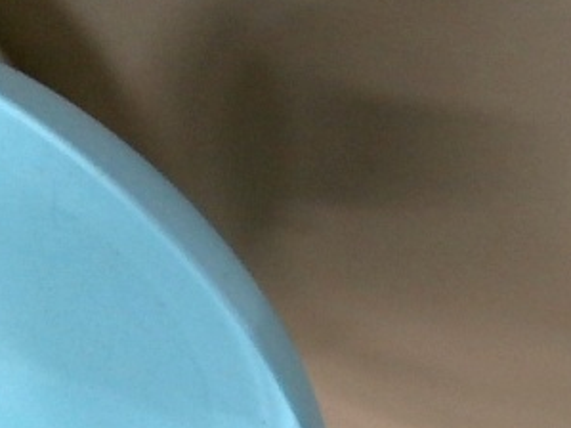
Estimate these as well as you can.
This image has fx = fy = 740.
Q1. Work out how far the spot at (25,407) is from the camera's viewpoint.
A1. about 20.3 cm

Q2. Depth-wise, the spot at (86,96) or the spot at (501,251): which comes first?
A2. the spot at (501,251)

Q3. Estimate the camera's range to the spot at (46,388).
A3. about 19.6 cm

